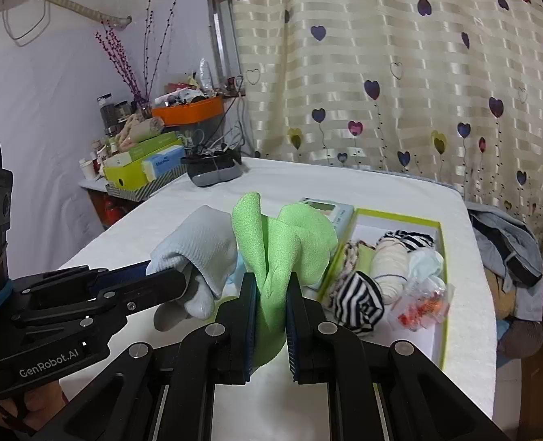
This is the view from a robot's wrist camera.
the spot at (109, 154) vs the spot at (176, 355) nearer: the spot at (176, 355)
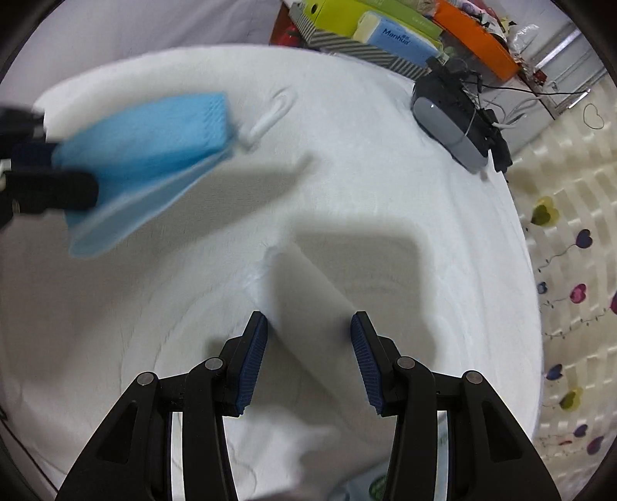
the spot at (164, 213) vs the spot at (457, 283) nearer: the spot at (164, 213)
